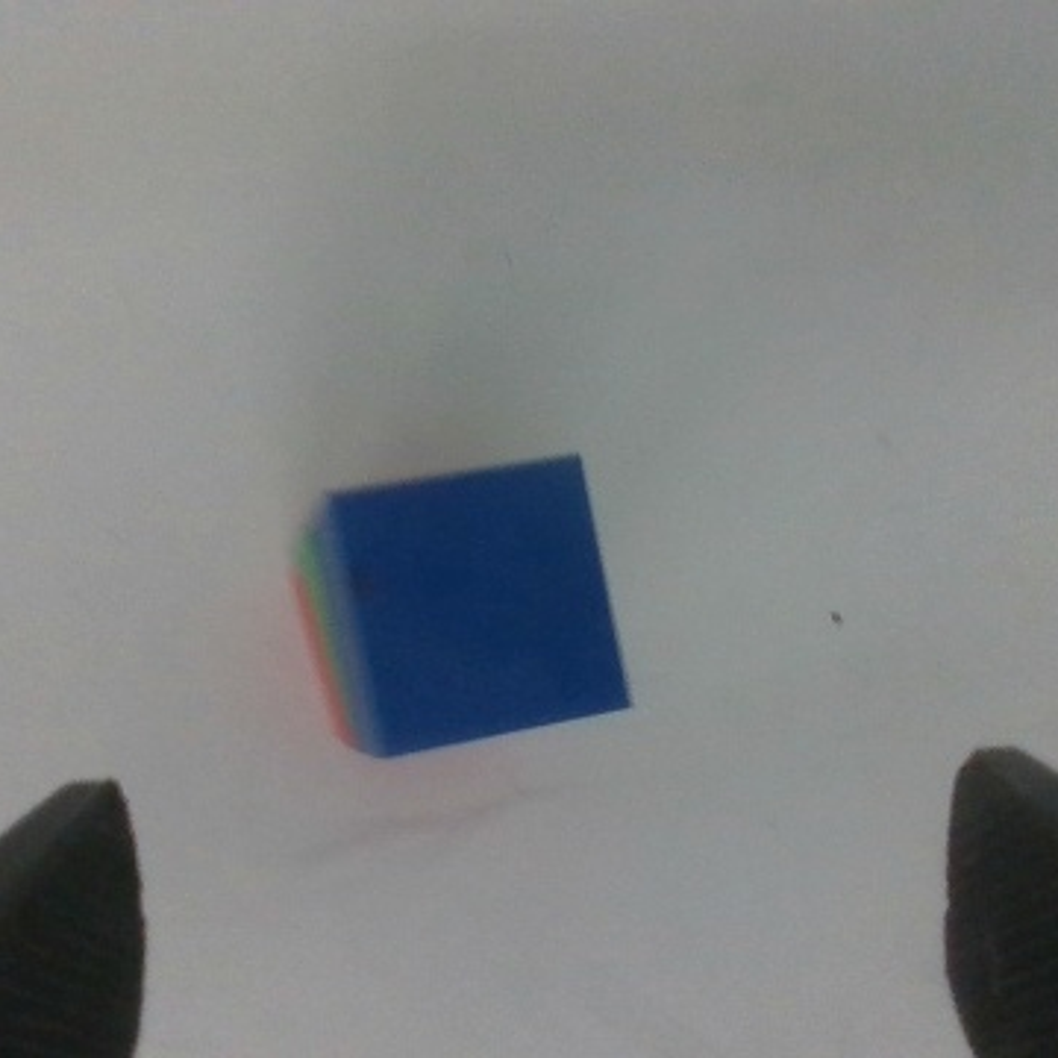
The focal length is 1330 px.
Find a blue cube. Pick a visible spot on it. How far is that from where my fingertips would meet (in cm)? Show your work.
Where the fingertips would meet: pixel (557, 876), depth ~ 11.9 cm
Blue cube: pixel (474, 598), depth ~ 25.9 cm
Forward = object depth - fingertip depth = 25.9 - 11.9 = 14.0 cm
Right of the fingertips ~ -1.1 cm
Down from the fingertips ~ -1.8 cm
Straight-line distance = sqrt(forward**2 + right**2 + down**2) = sqrt(14.0**2 + (-1.1)**2 + (-1.8)**2) = 14.2 cm
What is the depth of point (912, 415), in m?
0.436
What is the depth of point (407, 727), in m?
0.253
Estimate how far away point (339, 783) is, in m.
0.374
